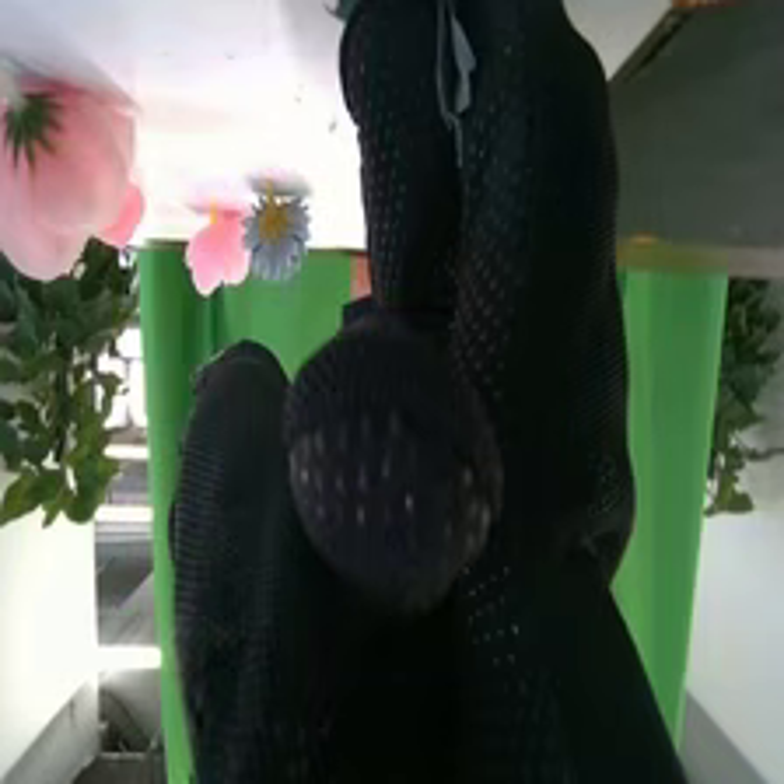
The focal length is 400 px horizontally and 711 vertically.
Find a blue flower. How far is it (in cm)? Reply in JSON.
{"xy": [278, 229], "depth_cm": 20.3}
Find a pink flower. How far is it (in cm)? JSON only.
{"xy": [215, 257], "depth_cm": 25.0}
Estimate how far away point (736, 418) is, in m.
2.149
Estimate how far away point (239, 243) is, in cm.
25.2
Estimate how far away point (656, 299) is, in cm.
136.7
